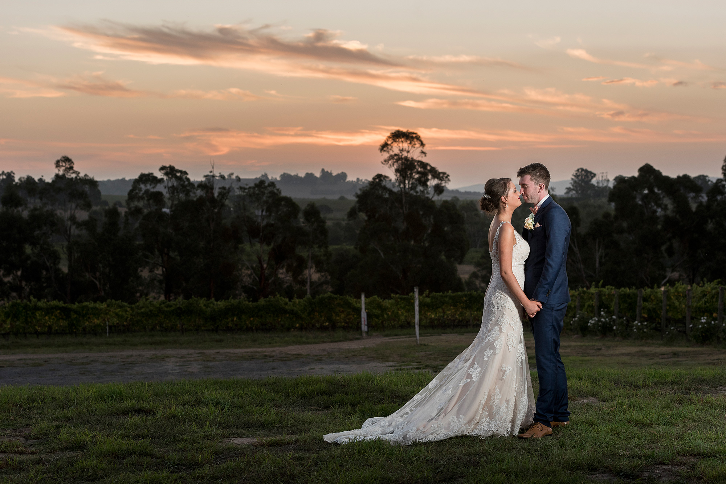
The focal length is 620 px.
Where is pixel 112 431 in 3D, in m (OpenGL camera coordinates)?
(-2.18, -1.65, -5.40)

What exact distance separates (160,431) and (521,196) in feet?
12.4

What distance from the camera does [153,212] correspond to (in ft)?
140

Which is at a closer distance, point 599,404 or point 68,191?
point 599,404

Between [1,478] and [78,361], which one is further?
[78,361]

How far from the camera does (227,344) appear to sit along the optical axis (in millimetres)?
21469

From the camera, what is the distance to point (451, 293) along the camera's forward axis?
27016 millimetres

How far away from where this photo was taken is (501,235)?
17.2ft

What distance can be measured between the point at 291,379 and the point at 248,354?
29.1 ft

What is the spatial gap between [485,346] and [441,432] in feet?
2.71

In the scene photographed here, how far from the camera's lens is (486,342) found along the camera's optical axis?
5.33 meters

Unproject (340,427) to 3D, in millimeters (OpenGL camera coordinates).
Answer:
(-203, -1657, -5547)

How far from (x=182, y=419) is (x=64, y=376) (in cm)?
761

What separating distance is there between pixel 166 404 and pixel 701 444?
4905 millimetres

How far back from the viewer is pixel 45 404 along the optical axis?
659 centimetres

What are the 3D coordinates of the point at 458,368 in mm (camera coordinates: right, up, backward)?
(833, -1106, -5406)

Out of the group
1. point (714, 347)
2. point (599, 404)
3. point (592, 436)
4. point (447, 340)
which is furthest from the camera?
point (447, 340)

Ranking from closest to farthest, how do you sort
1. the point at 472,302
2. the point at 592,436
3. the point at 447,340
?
the point at 592,436
the point at 447,340
the point at 472,302

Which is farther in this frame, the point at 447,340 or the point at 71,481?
the point at 447,340

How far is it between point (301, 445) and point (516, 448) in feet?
5.51

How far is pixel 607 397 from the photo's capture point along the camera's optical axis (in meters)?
6.64

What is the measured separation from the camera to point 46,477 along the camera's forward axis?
422 cm

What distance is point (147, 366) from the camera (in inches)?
543
